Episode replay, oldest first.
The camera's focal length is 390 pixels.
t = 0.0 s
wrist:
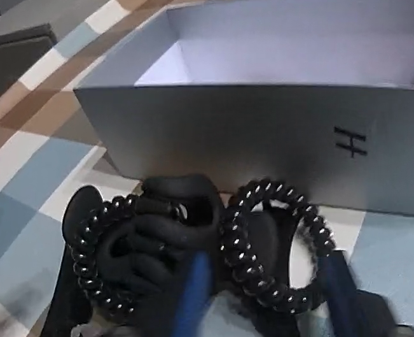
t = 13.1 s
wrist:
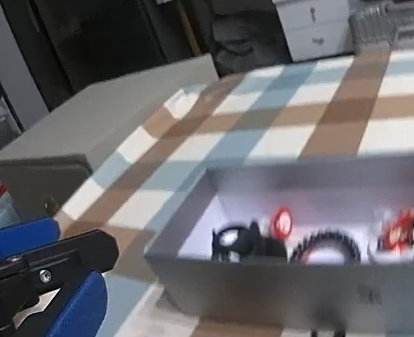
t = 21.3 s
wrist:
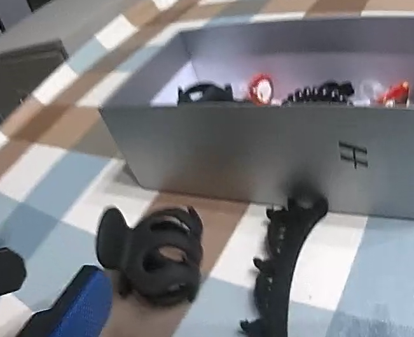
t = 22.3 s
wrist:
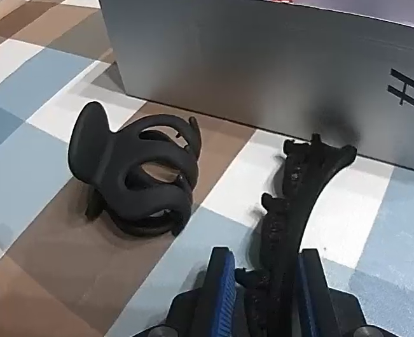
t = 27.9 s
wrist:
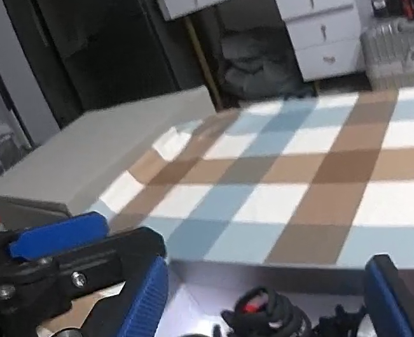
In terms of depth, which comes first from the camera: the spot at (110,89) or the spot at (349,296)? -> the spot at (349,296)
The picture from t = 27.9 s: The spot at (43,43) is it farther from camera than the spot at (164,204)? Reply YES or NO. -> YES
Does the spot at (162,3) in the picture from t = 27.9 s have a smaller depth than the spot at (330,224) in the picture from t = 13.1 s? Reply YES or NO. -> NO
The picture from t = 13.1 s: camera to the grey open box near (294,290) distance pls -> about 200 mm
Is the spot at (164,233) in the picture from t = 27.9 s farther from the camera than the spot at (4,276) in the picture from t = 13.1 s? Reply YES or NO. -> YES
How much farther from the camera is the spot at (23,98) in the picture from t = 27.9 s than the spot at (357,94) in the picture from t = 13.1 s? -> 2467 mm
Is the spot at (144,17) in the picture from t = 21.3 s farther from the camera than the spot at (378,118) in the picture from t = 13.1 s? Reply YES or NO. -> YES
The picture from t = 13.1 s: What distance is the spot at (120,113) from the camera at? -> about 635 mm
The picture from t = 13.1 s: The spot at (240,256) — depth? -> about 251 mm
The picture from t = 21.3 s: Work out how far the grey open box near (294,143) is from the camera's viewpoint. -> about 167 mm
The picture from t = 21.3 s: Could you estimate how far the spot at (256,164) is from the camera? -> about 188 mm
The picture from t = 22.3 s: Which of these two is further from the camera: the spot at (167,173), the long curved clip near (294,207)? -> the spot at (167,173)
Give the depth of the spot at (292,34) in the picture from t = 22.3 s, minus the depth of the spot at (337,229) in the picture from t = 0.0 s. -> -26 mm
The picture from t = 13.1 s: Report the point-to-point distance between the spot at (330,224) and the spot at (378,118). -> about 178 mm
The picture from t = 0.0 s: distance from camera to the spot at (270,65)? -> about 242 mm
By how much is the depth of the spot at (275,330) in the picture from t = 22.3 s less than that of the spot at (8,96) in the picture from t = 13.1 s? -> 2892 mm
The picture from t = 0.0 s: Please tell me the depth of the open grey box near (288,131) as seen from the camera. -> about 148 mm
